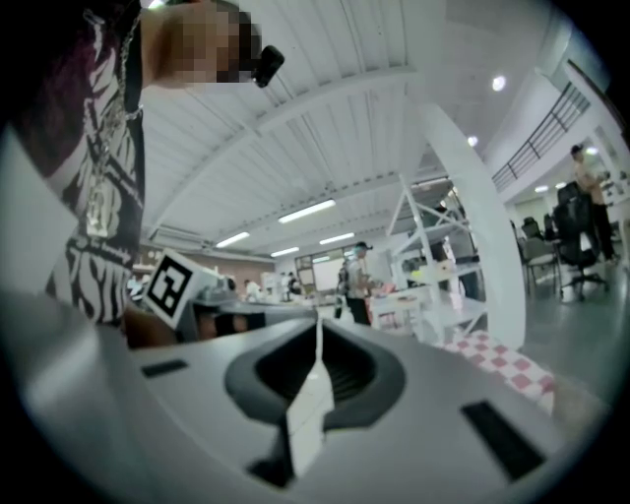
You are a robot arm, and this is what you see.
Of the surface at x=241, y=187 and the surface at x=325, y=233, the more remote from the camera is the surface at x=325, y=233.
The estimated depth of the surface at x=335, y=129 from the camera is 5.0 feet.
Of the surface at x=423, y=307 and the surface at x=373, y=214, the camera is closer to the surface at x=423, y=307.
